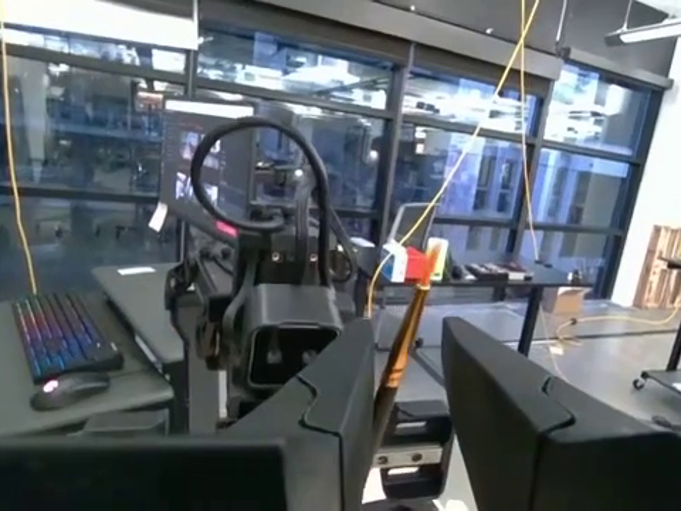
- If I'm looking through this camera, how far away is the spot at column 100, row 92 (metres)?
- about 3.31 metres
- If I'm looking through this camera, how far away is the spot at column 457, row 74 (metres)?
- about 3.98 metres
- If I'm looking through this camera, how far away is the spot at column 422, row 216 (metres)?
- about 2.82 metres
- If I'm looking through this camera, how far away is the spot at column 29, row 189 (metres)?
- about 3.29 metres
